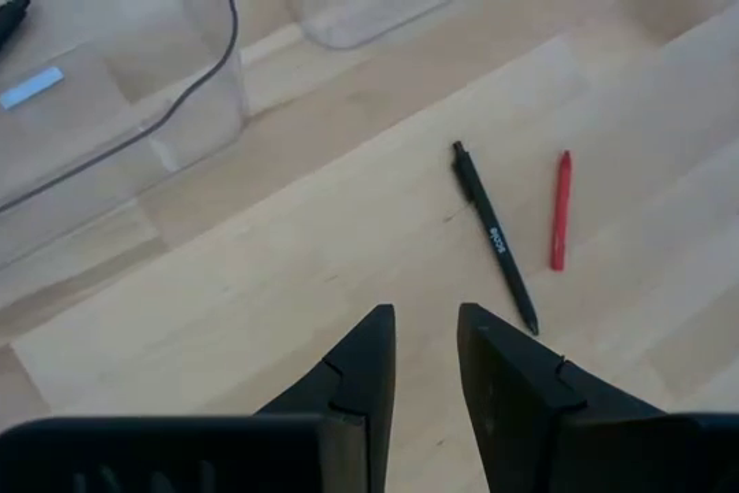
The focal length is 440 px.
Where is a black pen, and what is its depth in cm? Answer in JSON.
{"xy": [465, 170], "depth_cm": 31.0}
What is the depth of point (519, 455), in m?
0.07
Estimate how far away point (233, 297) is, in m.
0.29
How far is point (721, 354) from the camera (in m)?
0.34
